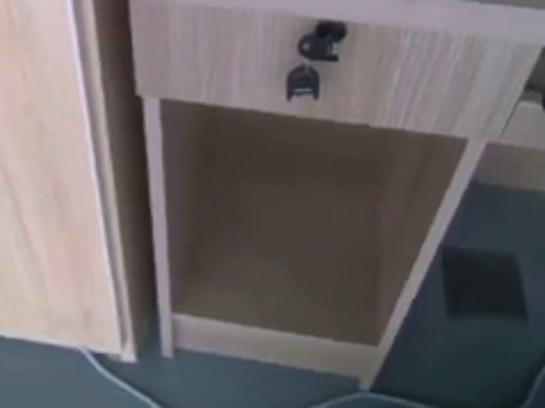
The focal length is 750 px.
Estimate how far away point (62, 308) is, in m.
0.913
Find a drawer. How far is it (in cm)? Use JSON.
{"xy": [411, 80], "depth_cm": 55.6}
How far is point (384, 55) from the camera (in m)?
0.541
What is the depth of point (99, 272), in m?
0.831
